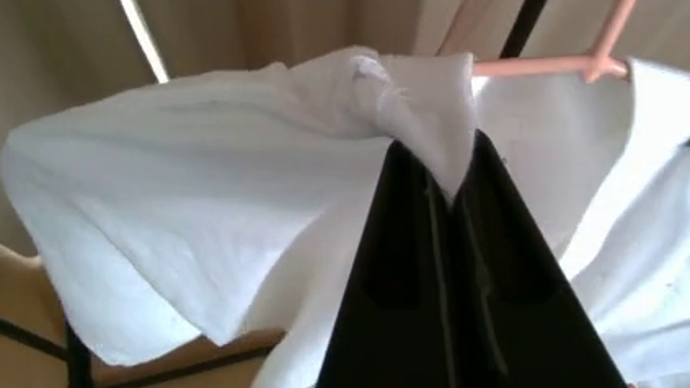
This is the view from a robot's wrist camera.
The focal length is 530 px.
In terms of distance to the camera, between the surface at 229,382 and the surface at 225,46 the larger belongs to the surface at 229,382.
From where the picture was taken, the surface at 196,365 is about 1.29 meters away.
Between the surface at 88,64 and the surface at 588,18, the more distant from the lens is the surface at 588,18.
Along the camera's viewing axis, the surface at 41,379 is 1.28 meters out.
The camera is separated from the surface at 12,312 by 1.34 meters.
